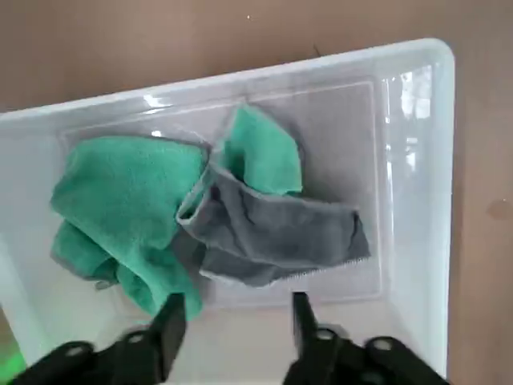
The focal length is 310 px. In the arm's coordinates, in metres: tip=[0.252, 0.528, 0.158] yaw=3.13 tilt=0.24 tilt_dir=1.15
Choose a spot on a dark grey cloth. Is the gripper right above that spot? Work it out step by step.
Dark grey cloth: pixel (262, 238)
Going straight down, the gripper lands at: (260, 216)
Offset right in the image ≈ 0.002 m
Offset up in the image ≈ -0.019 m
Image right, in the arm's axes = (cos(yaw), sin(yaw)) = (cos(3.13), sin(3.13)) = (-1.000, 0.012)
Image up, in the arm's axes = (-sin(yaw), cos(yaw)) = (-0.012, -1.000)
Move = offset right * image right + offset up * image up = 0.002 * (-1.000, 0.012) + (-0.019) * (-0.012, -1.000) = (-0.002, 0.019) m
Target = tip + move = (0.252, 0.528) + (-0.002, 0.019) = (0.250, 0.547) m
Distance to move = sqrt((-0.002)^2 + 0.019^2) = 0.019 m
Lined up (within 0.02 m)? 0.019 < 0.02, so yes
